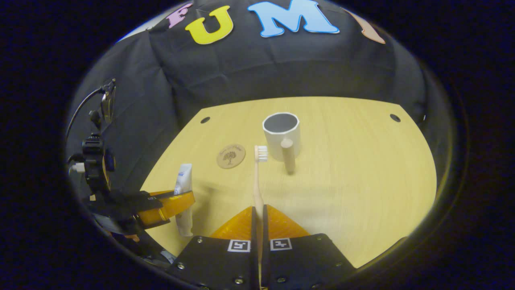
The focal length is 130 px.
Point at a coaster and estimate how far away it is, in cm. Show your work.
Location: (231, 156)
Opposite edges: (216, 159), (246, 153)
Size in pixels = √((246 - 216)² + (159 - 153)²) = 31 px
Real size ≈ 8.8 cm
Depth = focal length × real size / size in pixels = 130 × 8.8 / 31 = 36.9 cm
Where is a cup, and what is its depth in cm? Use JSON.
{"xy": [281, 135], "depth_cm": 23.8}
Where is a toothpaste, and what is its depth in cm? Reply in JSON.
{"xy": [183, 189], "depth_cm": 18.1}
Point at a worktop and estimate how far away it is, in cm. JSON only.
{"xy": [354, 181], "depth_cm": 21.1}
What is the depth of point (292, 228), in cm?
8.7
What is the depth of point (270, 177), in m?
0.278
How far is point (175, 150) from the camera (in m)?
0.458
